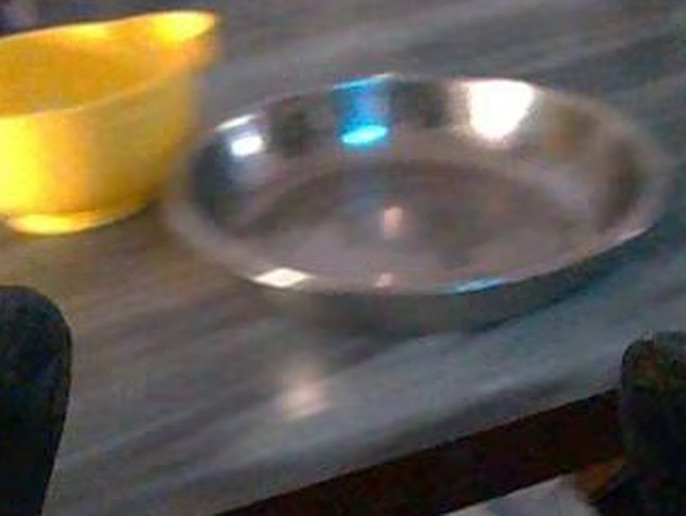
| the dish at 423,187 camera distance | 32cm. |
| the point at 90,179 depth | 29cm. |
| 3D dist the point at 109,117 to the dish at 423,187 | 12cm. |
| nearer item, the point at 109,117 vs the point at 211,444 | The point at 211,444. |
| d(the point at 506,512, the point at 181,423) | 60cm. |
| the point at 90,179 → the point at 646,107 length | 24cm. |
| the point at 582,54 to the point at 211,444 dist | 32cm. |
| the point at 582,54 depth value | 45cm. |
